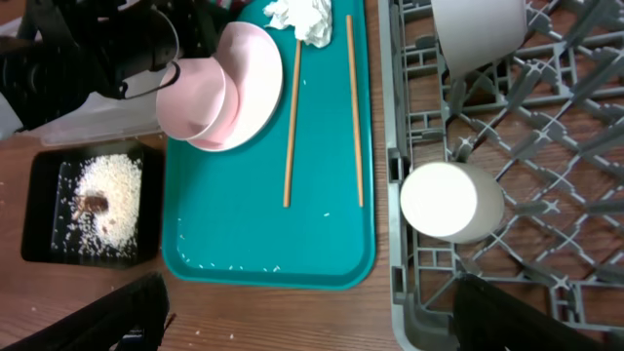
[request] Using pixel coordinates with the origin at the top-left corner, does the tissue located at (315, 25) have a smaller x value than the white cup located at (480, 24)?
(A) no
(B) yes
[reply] (B)
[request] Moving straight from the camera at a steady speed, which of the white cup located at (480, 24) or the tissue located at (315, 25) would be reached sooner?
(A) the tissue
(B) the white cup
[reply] (B)
